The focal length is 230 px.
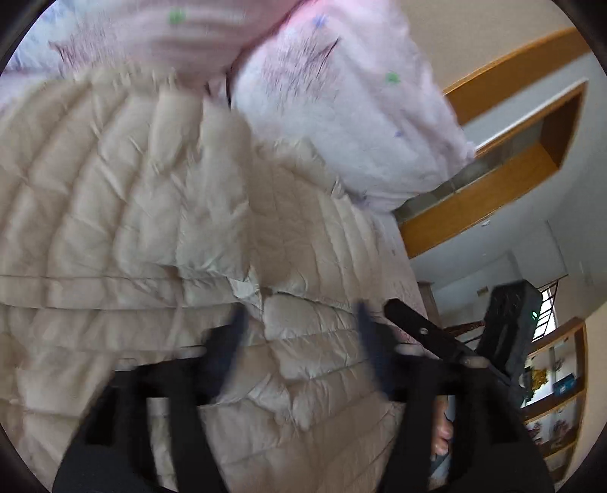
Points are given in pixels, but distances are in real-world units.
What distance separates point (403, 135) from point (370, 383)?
0.38 metres

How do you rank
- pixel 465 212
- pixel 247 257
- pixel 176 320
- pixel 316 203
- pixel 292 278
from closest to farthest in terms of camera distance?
pixel 176 320 → pixel 247 257 → pixel 292 278 → pixel 316 203 → pixel 465 212

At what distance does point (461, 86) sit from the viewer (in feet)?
1.31

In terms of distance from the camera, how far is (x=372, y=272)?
0.38m

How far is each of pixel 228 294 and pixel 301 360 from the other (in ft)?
0.26

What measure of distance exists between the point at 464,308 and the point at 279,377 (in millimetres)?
3988

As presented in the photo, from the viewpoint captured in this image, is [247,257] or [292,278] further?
[292,278]

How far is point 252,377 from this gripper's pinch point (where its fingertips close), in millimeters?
64

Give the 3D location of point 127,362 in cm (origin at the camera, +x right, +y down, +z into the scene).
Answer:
(-9.6, 6.3, 9.0)

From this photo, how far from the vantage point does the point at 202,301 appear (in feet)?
0.48

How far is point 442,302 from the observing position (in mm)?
3311

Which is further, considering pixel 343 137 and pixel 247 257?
pixel 343 137

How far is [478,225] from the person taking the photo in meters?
1.33

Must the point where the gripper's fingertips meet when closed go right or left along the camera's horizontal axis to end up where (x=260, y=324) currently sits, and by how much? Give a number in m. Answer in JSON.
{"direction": "left", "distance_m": 0.032}

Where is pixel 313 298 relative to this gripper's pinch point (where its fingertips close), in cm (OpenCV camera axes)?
(1.2, 1.6, 10.2)

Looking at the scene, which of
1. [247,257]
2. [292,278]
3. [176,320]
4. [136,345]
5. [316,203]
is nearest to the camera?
[136,345]

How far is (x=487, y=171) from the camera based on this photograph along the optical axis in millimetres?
1242

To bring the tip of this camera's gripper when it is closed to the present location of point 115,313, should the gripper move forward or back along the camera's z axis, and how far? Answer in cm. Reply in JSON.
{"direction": "back", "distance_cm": 3.2}

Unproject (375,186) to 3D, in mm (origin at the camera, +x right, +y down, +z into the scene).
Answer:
(153, -130, 467)

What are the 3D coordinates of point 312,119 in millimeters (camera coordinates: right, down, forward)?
(16, -199, 324)

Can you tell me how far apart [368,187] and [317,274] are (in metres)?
0.29

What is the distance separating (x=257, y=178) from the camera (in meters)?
0.26

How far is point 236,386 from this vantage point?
0.13 m

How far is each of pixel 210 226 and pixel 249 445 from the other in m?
0.15

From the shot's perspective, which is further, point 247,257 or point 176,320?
point 247,257

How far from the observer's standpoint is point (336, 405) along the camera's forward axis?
17.9 centimetres

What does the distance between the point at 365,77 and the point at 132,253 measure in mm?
345
